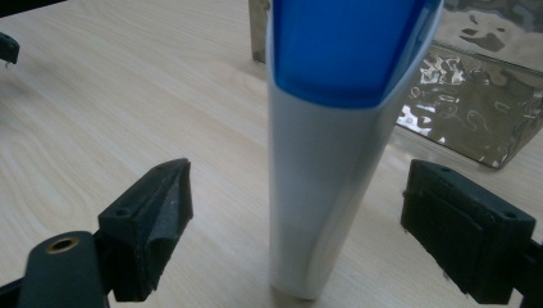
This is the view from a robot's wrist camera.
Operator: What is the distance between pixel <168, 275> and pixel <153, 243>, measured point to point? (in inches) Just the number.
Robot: 4.0
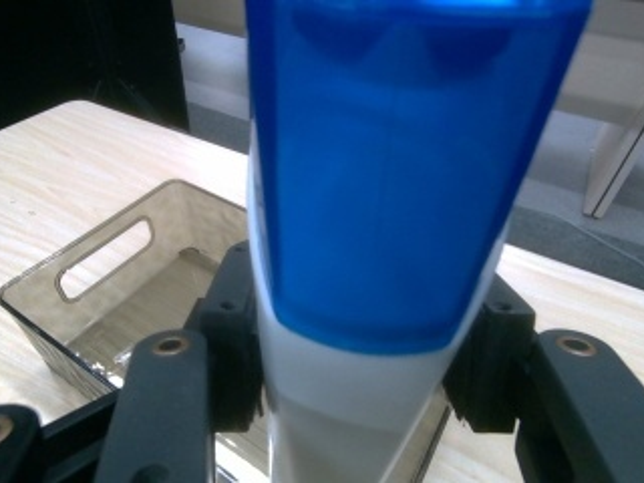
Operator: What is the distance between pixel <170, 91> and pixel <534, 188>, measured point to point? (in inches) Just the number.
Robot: 55.6
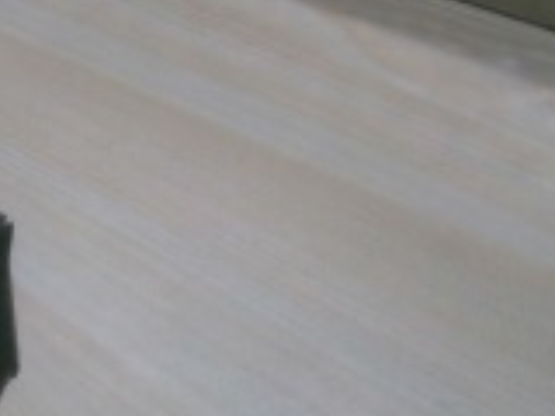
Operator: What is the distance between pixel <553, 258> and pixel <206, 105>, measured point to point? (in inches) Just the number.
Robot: 4.7
